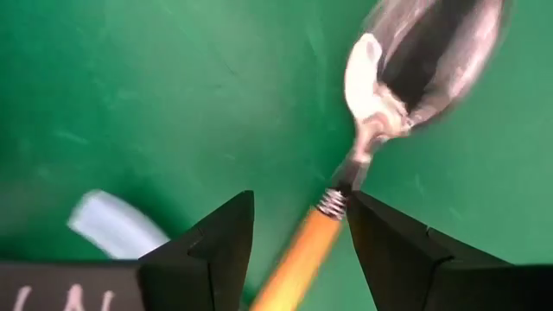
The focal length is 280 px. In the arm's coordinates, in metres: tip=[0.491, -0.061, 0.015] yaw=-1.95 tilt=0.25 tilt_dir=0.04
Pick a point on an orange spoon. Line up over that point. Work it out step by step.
Orange spoon: at (298, 260)
Where the gripper would land: (305, 202)
Gap right in the image ≈ -0.003 m
Gap up in the image ≈ -0.023 m
Image right, in the arm's axes = (cos(yaw), sin(yaw)) = (cos(-1.95), sin(-1.95)) = (-0.370, -0.929)
Image up, in the arm's axes = (-sin(yaw), cos(yaw)) = (0.929, -0.370)
Move = gap right × image right + gap up × image up = -0.003 × (-0.370, -0.929) + (-0.023) × (0.929, -0.370) = (-0.020, 0.011) m
Target = tip + move = (0.491, -0.061) + (-0.020, 0.011) = (0.471, -0.050) m
Length of the move = √((-0.020)² + 0.011²) = 0.023 m
Lined up before the move (within 0.02 m)? 0.023 ≥ 0.02, so no
